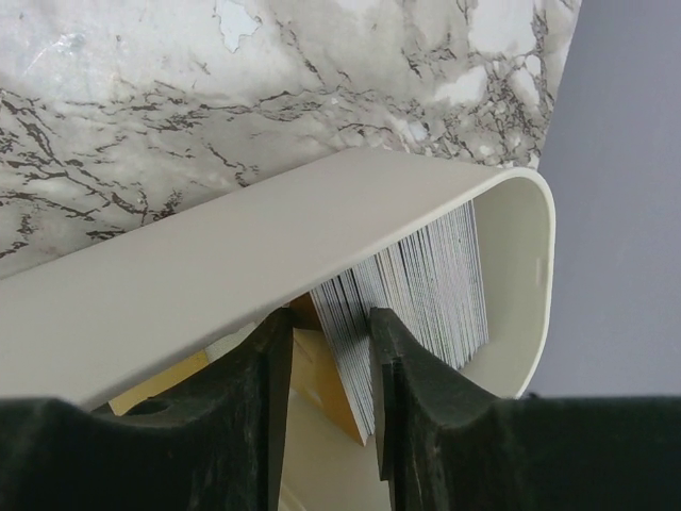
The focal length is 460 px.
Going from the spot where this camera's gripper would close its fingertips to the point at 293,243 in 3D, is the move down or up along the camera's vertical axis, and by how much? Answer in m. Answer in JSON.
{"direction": "up", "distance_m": 0.023}

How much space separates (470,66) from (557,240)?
0.500 ft

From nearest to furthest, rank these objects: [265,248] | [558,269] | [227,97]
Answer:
[265,248] < [227,97] < [558,269]

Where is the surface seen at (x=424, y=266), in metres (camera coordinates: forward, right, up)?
(0.159, 0.029, -0.004)

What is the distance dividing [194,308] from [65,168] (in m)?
0.069

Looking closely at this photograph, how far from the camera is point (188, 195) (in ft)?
0.527

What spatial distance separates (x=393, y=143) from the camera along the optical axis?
0.212m

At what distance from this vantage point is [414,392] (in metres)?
0.077

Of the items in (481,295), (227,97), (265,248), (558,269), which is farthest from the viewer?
(558,269)

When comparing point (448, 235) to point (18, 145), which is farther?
point (448, 235)

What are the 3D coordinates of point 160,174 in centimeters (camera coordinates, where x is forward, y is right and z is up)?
(15.3, -5.9, 2.7)

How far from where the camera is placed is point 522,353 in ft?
0.599

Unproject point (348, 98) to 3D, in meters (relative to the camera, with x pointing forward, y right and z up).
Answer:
(0.189, 0.003, 0.064)

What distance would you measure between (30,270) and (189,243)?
0.157 ft

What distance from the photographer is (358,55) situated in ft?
0.611

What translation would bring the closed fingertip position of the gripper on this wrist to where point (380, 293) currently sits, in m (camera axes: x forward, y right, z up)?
(0.000, 0.016, 0.007)

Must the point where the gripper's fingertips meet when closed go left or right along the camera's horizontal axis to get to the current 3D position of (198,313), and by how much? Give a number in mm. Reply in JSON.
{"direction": "left", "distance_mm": 28}

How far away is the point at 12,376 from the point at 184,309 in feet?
0.114

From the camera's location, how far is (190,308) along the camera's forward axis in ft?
0.338

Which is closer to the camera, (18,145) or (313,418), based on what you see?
(18,145)

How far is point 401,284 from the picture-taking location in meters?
0.154

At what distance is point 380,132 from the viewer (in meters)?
0.205

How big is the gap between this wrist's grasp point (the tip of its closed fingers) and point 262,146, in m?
0.069

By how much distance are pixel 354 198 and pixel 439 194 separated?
0.026 metres

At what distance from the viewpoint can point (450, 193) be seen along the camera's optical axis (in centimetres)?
13.1

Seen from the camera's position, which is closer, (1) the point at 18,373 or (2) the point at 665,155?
(1) the point at 18,373
